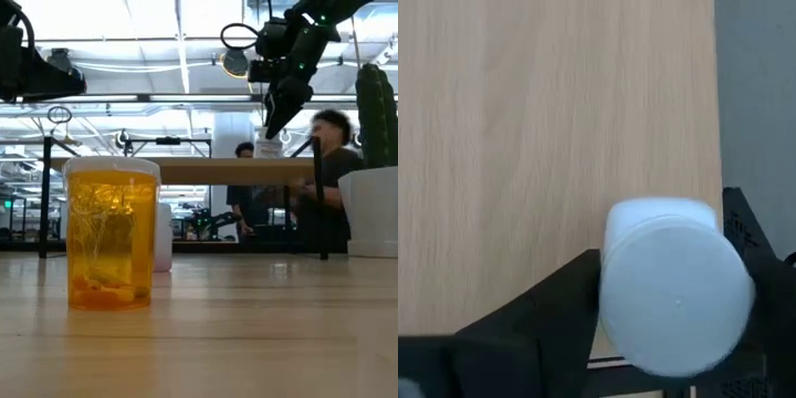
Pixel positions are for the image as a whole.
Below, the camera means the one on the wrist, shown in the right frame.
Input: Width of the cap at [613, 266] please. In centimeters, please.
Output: 3.8cm
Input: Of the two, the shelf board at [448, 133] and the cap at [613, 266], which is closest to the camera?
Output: The cap
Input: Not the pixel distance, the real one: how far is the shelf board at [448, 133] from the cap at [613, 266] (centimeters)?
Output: 12.2cm
